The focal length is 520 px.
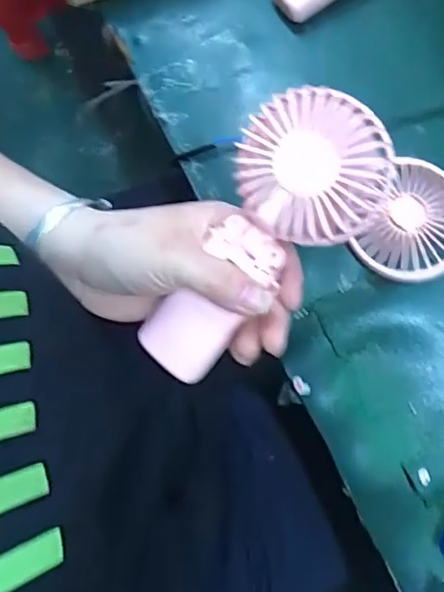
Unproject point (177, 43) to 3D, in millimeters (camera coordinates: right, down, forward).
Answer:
(-38, -210, 406)

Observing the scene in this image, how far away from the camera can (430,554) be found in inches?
13.12

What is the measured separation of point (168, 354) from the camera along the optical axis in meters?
0.323

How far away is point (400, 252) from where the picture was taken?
33.8 centimetres

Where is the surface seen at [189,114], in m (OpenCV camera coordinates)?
(-0.025, -0.145, 0.399)

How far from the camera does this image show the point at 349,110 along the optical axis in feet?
0.810

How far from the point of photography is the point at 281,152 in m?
0.262

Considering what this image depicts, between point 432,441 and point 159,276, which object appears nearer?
point 159,276

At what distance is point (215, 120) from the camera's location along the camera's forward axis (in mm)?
396

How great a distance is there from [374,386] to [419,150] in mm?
174

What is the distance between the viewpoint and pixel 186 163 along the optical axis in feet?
1.284

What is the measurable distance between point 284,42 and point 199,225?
190 mm

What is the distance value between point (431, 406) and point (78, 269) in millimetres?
232

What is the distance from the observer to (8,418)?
26.2 cm

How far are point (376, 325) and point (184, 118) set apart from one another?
21.4 centimetres

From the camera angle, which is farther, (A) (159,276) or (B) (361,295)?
(B) (361,295)

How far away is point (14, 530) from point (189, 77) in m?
0.305

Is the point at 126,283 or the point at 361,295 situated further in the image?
the point at 361,295

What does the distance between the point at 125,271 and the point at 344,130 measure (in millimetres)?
139

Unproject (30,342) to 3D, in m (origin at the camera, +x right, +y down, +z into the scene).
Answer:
(-0.085, 0.015, 0.278)

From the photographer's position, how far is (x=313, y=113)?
251 millimetres
